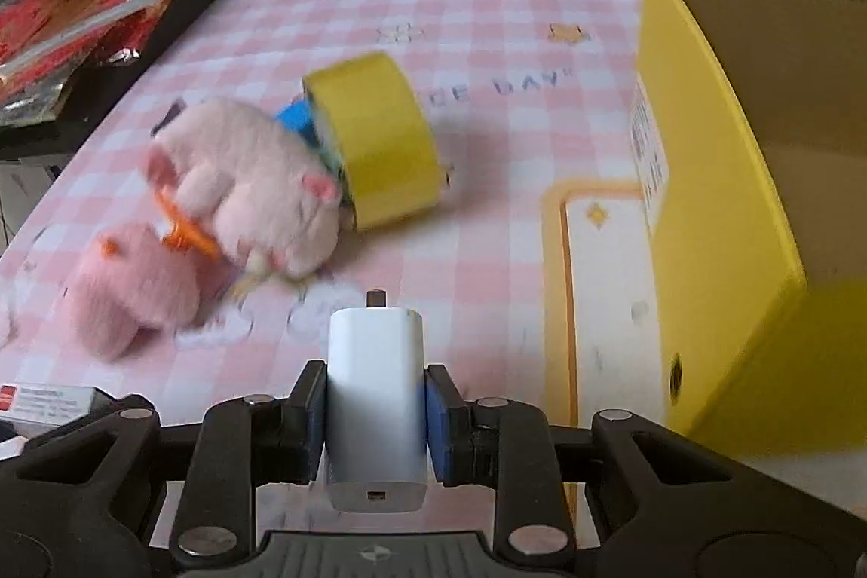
Query: How do I get the yellow tape roll @ x=369, y=118 to the location of the pink plush toy @ x=231, y=166? Answer in camera directions: left/right, up/down, forward/back.
Result: 65 millimetres left / 20 millimetres down / 9 millimetres forward.
Query: With an aperture of 160 millimetres, is the gripper wide enough for the pink plush toy? Yes or no?
Result: Yes.
Query: What camera-frame translation would place the yellow cardboard box @ x=813, y=139 exactly where the pink plush toy @ x=231, y=166 is (left/right, up/down, forward/back)?
Result: 353 millimetres left / 32 millimetres down / 20 millimetres back.
Query: Is the yellow tape roll less than 30 millimetres wide? Yes or no?
Result: No.
